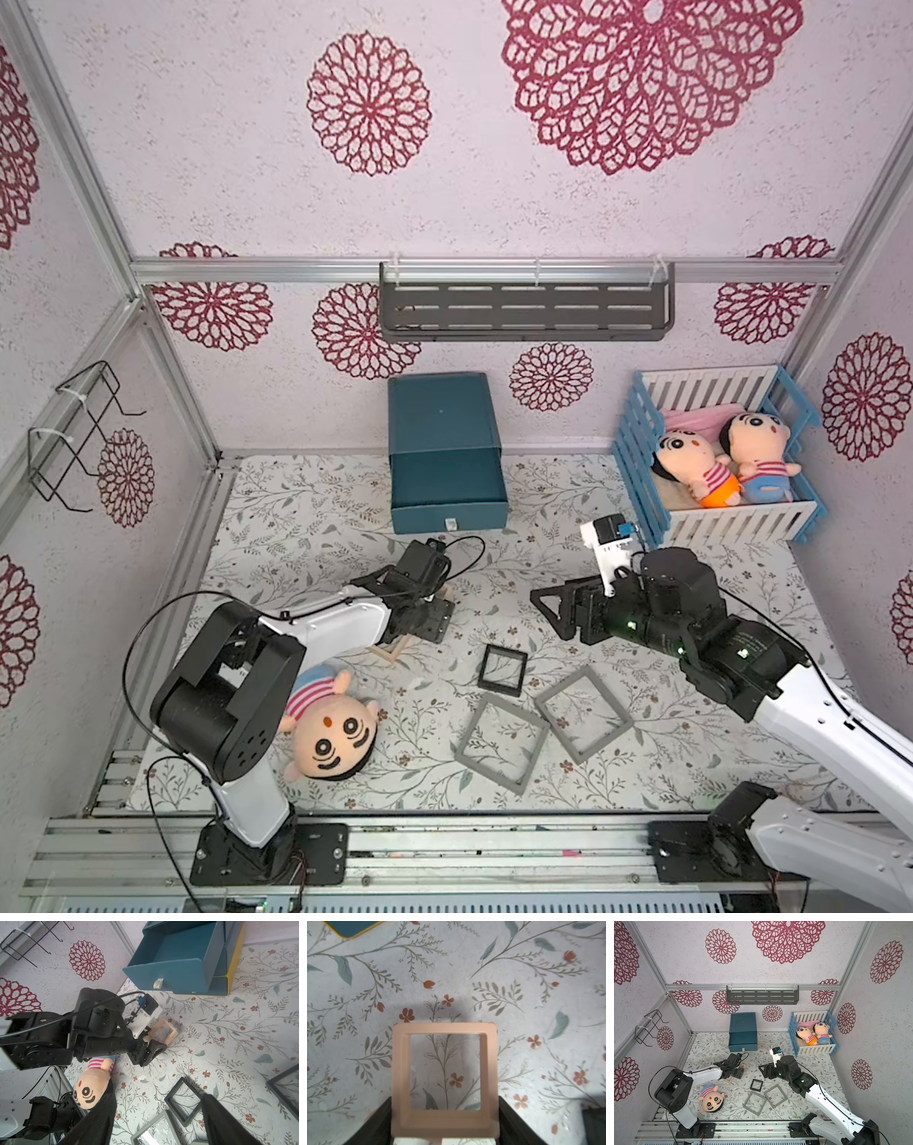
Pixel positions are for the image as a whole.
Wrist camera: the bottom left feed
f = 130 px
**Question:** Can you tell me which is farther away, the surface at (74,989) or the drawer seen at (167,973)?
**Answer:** the surface at (74,989)

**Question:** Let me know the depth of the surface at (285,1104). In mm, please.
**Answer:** ~208 millimetres

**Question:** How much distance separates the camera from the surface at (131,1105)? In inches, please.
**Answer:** ~14.5 inches

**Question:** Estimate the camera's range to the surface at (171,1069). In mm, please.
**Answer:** ~352 millimetres

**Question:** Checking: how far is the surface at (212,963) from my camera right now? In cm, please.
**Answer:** ~20.7 centimetres

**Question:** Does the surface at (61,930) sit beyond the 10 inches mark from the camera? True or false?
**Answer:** true

